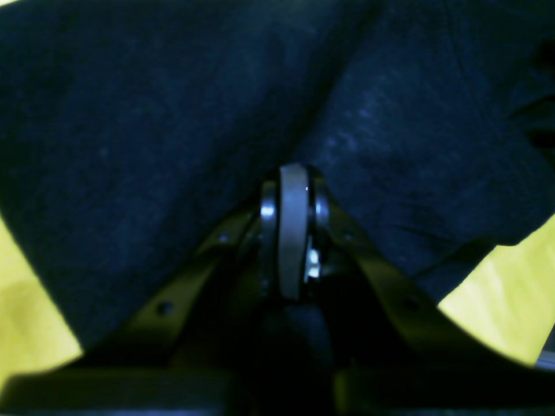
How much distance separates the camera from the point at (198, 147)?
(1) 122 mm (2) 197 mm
(1)
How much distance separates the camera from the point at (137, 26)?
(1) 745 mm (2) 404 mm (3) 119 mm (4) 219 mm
(3)
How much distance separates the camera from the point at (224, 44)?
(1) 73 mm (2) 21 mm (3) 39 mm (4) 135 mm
(4)
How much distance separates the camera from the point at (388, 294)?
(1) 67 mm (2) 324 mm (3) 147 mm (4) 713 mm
(1)
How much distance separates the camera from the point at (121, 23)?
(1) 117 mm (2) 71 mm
(1)
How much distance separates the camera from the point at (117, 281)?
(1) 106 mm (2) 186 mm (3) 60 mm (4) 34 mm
(1)
